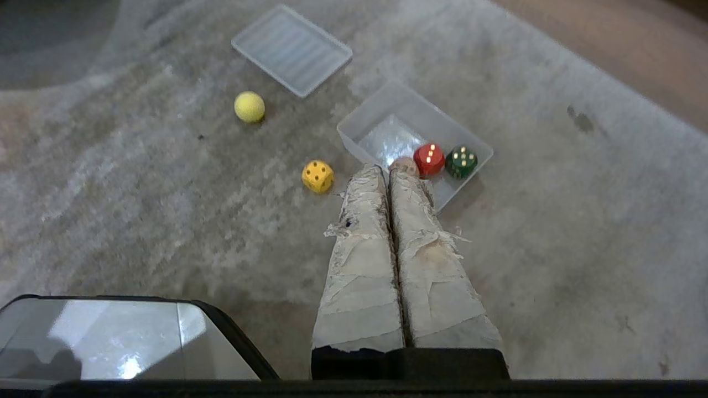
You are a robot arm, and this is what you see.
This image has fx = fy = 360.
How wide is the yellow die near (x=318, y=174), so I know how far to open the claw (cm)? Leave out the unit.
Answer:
6.4
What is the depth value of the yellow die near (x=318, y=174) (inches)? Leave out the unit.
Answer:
27.8
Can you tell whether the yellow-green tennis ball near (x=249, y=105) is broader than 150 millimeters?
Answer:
no
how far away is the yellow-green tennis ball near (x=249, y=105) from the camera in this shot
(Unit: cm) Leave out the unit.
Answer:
77.7
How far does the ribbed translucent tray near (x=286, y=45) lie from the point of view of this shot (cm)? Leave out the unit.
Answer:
90.6
